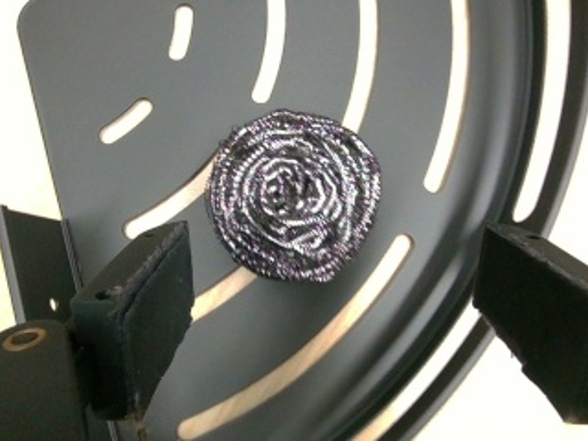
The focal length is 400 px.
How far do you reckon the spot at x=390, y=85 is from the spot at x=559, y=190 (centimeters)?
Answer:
8 cm
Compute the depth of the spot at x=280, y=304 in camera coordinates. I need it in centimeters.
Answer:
16 cm
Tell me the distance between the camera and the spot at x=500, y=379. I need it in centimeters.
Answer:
16 cm
